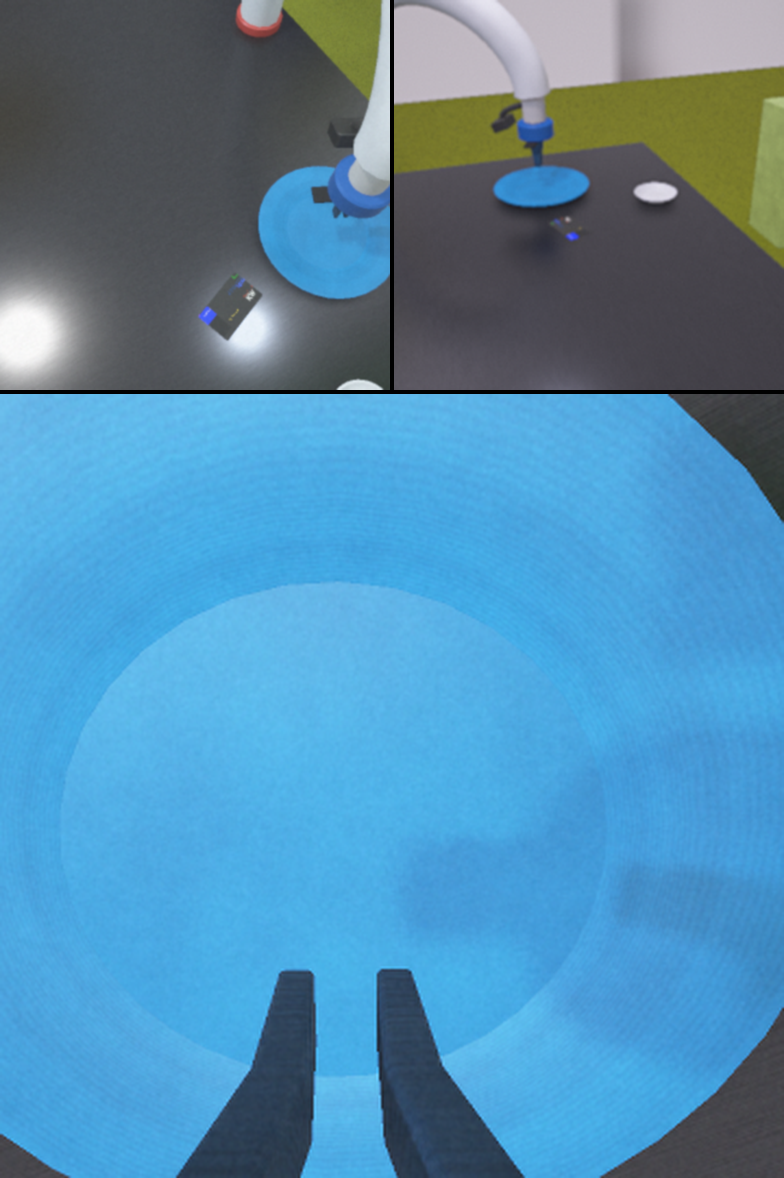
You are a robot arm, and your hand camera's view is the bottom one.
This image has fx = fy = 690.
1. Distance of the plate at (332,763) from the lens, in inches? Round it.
6 in
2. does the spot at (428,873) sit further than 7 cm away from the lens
yes
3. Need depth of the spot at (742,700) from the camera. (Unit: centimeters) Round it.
14 cm
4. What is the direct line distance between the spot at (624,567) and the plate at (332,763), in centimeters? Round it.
7 cm
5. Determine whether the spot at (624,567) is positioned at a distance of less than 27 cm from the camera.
yes
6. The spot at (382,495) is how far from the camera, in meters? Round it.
0.13 m
